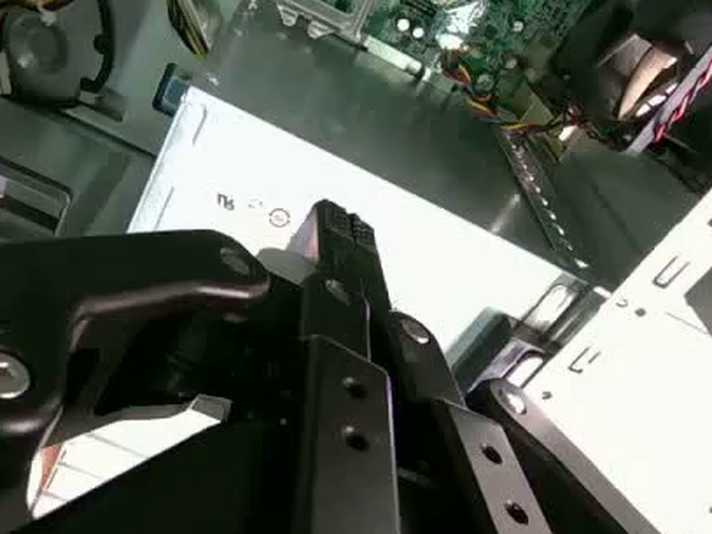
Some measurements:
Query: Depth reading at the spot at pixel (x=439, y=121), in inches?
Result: Estimated at 11.5 inches.
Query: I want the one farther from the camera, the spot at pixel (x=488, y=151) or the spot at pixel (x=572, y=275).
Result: I'd go with the spot at pixel (x=488, y=151).
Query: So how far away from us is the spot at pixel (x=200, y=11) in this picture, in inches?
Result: 12.6 inches, roughly.
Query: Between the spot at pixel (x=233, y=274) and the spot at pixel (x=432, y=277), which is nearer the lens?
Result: The spot at pixel (x=233, y=274) is the nearer one.
